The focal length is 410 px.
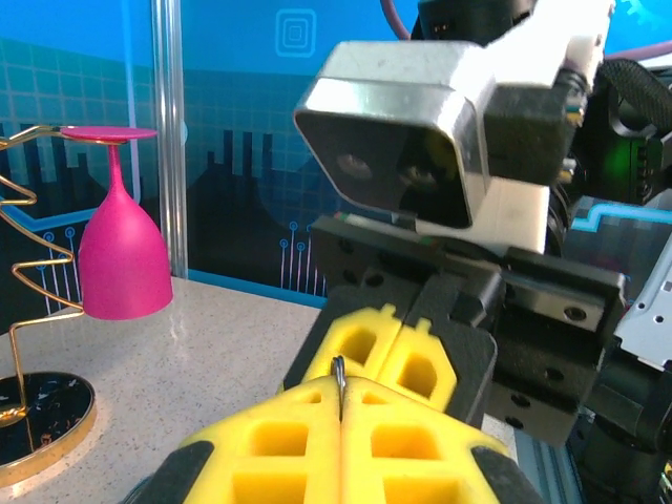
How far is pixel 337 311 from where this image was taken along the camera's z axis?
125mm

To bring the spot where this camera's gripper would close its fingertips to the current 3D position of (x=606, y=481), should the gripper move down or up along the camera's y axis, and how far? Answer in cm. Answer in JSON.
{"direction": "down", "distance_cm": 18.6}

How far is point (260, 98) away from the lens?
758 mm

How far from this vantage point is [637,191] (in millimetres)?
190

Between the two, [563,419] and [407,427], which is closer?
[407,427]

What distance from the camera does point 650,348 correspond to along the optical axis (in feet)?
1.141

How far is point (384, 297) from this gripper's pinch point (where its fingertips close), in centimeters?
4.0

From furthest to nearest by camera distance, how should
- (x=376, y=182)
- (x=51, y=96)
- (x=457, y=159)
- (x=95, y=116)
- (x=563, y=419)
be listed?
(x=95, y=116) > (x=51, y=96) > (x=563, y=419) > (x=376, y=182) > (x=457, y=159)

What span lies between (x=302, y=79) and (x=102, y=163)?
379mm

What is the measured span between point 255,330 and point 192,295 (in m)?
0.178

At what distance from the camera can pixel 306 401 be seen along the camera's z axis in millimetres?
81

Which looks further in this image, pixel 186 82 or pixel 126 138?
pixel 186 82

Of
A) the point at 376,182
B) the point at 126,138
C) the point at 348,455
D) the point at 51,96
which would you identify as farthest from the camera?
the point at 51,96

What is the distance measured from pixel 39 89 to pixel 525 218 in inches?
27.70

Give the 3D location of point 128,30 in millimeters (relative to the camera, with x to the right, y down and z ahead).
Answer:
(-363, -386, 708)

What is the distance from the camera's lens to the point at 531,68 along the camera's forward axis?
85 millimetres

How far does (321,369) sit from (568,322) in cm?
7.6

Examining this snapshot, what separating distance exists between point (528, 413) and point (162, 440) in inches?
15.77

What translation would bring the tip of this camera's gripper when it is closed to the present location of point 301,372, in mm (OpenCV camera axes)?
(-11, 1, 25)

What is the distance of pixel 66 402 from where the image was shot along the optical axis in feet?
1.424

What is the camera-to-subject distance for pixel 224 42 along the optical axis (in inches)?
29.58

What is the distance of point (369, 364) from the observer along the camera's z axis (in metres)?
0.110

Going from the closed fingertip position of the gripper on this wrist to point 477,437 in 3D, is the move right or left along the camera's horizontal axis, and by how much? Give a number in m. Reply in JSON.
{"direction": "right", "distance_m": 0.022}

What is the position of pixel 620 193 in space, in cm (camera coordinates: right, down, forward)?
(13.6, -2.8, 19.4)

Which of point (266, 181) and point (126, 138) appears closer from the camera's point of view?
point (126, 138)

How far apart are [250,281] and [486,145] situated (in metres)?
0.811

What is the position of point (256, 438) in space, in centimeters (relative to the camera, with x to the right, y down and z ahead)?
(-1.4, 3.3, 7.1)
